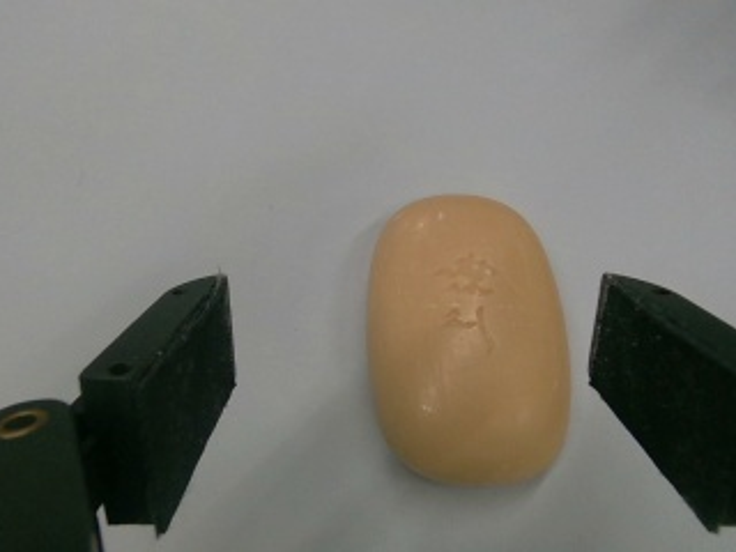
Is the surface at (261, 394) or is the surface at (514, 449) the farther one from the camera?
surface at (261, 394)
Is the camera more than 80 mm away from the surface at (539, 357)?
Yes
If I drew a straight line from the surface at (185, 359) to the surface at (514, 449), how long would it be? Report lengths in millimetres. Roughly is fine. Leave out the unit.
91
What's the z-distance of the surface at (185, 359) from the camera? Report lengths in millimetres. Roughly is fine. Leave out the unit.
77
Estimate depth: the surface at (456, 323). Report lengths in millimetres. Roughly is fine. Leave out the unit.
140
In terms of distance to the camera, which is greater: the surface at (647, 474) or the surface at (162, 447)?
surface at (647, 474)
How far from the surface at (261, 394) is the surface at (456, 323)? Report lengths in millimetres. Roughly is fine. Leave out the unit.
65
